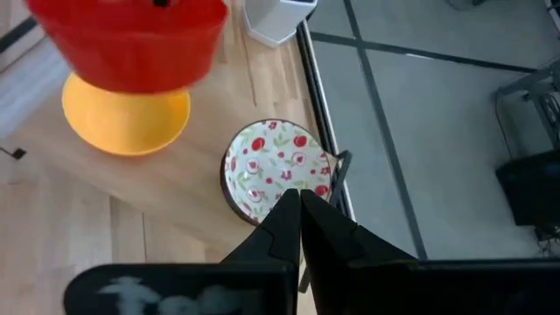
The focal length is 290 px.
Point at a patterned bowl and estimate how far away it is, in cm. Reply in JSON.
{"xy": [275, 161], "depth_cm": 35.6}
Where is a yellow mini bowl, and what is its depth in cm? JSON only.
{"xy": [129, 123], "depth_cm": 32.2}
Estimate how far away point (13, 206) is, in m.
0.386
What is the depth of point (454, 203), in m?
1.940
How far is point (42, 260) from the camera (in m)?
0.381
